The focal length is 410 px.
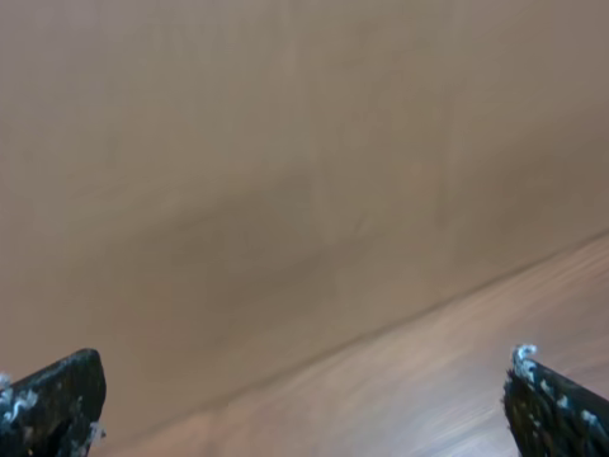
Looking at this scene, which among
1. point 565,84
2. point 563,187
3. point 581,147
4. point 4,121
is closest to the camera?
point 4,121

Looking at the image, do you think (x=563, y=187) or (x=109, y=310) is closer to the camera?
(x=109, y=310)

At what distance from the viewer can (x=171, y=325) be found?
45.8 centimetres

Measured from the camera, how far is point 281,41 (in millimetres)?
297

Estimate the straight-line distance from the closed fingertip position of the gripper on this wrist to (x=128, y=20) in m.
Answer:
0.26

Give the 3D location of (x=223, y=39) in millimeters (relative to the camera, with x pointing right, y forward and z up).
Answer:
(-56, 285, 130)

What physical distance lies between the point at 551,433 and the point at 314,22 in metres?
0.29

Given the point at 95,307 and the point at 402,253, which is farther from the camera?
the point at 402,253

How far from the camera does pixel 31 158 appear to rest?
29.8 centimetres

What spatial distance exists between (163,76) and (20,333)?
0.960 feet

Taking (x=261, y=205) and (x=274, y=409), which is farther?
(x=274, y=409)

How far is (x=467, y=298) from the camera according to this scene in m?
0.61

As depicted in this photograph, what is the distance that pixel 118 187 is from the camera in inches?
13.13

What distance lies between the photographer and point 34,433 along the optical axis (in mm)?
73

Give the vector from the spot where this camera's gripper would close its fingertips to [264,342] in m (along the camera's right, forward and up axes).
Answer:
(-0.052, 0.437, -0.112)

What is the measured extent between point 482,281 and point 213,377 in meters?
0.41

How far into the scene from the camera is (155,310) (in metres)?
0.44

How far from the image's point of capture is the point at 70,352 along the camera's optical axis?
1.432 feet

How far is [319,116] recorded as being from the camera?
1.141 feet

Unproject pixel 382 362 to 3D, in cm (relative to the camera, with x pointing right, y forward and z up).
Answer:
(10.9, 57.5, -18.8)

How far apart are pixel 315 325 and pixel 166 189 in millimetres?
284

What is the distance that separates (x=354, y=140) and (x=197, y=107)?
0.465 ft

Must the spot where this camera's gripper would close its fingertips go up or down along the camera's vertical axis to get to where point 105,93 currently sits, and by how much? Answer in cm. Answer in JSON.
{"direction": "up", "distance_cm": 12.7}

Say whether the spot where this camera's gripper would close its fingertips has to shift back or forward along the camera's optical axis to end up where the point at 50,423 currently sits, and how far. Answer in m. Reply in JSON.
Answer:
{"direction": "back", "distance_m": 0.018}

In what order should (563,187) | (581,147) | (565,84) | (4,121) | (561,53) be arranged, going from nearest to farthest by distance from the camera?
(4,121), (561,53), (565,84), (581,147), (563,187)

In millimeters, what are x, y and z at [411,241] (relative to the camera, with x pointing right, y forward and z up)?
(129, 496, -16)

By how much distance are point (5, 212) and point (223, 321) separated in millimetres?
244
